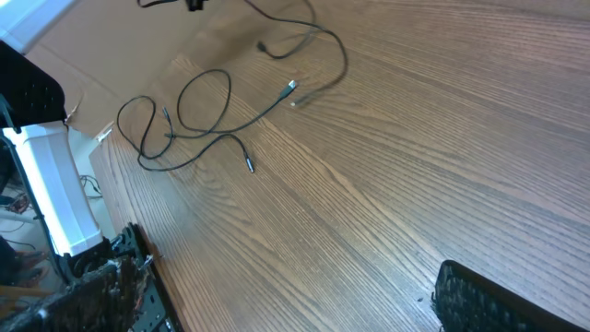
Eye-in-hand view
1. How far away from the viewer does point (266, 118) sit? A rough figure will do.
62 cm
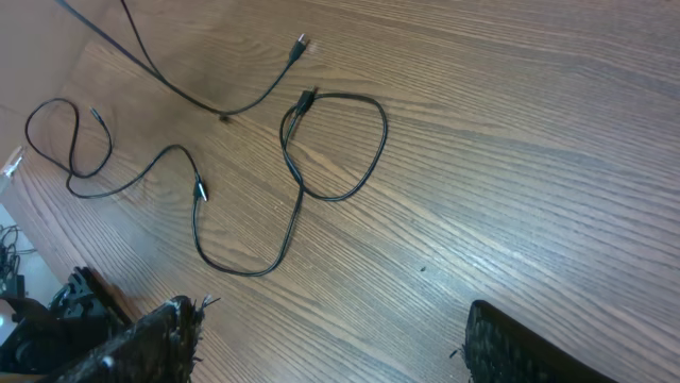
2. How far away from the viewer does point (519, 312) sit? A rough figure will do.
34 cm
